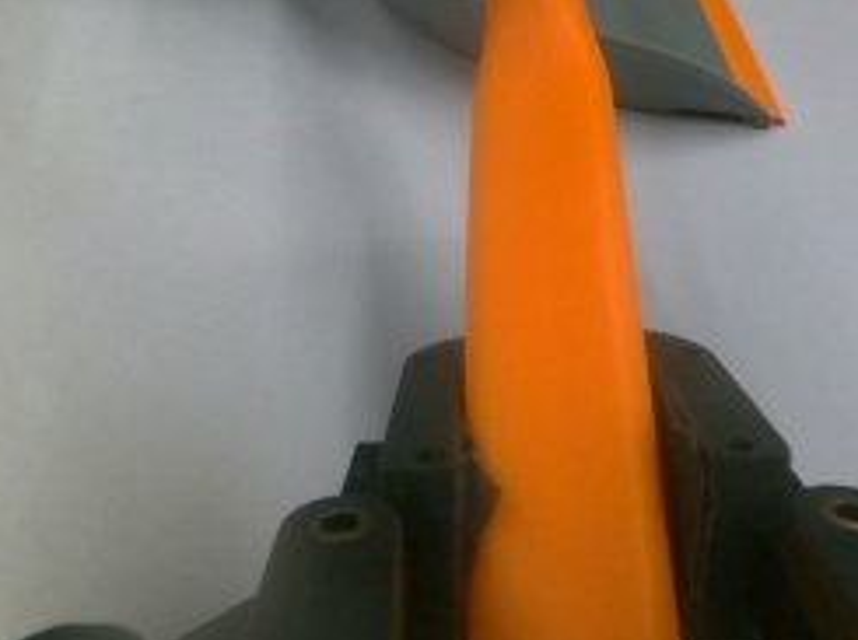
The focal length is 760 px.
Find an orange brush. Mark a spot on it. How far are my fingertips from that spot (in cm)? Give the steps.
Where the fingertips would meet: pixel (545, 399), depth ≈ 11.2 cm
Orange brush: pixel (551, 424), depth ≈ 8.3 cm
Ahead = object depth - fingertip depth = 8.3 - 11.2 = -2.9 cm
Right of the fingertips ≈ -0.2 cm
Down from the fingertips ≈ 0.1 cm
Straight-line distance = sqrt(ahead^2 + right^2 + down^2) = sqrt((-2.9)^2 + (-0.2)^2 + 0.1^2) = 2.9 cm
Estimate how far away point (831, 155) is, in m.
0.228
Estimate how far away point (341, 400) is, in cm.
15.8
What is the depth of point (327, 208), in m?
0.191
